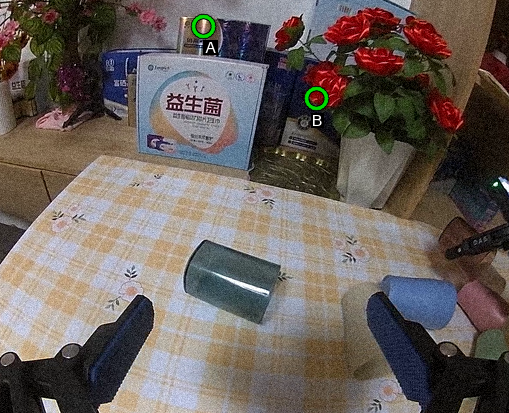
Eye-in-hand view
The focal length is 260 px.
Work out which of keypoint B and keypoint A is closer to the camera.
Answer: Keypoint B.
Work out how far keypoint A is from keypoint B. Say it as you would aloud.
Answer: Thirty-four centimetres.
